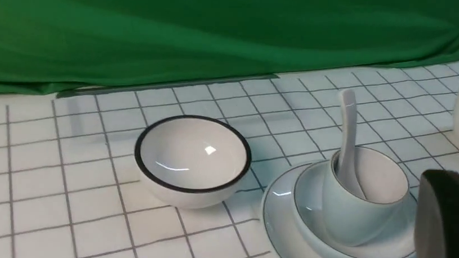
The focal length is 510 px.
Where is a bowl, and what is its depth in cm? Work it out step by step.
Pixel: (193, 154)
Edges: (136, 161), (250, 161)
Size in pixels = 250 - 136 = 114 px
Actual size: about 10.8 cm
Depth = focal length * actual size / size in pixels = 510 * 10.8 / 114 = 48.3 cm
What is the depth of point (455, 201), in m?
0.088
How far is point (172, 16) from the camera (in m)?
0.640
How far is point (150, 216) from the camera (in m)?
0.485
